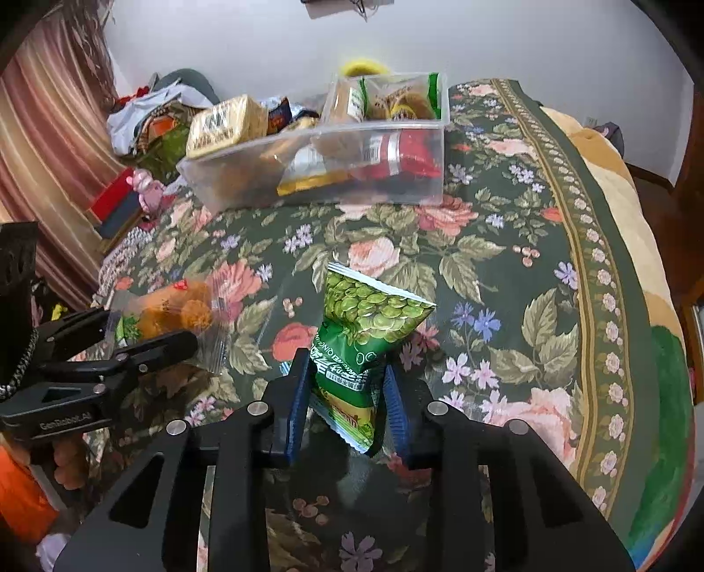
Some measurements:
1. Given point column 253, row 120 and the orange bag located at column 176, row 308, return the one closer to the camera.
The orange bag located at column 176, row 308 is the nearer one.
2. For this image, determine the depth of the green pea snack packet located at column 364, row 326. (Unit: inches)
Its depth is about 4.0 inches.
3. Checking: how far is point column 499, row 128 from my camera right now in inches?
9.9 inches from the camera.
4. I want to know how far point column 431, row 199 is from the camera. (Unit: inches)
7.3 inches or so.
5. Estimate, in the real 3D scene, the distance from the orange bag located at column 176, row 308 to the green pea snack packet located at column 364, row 326. (Unit: inches)
That's roughly 4.6 inches.
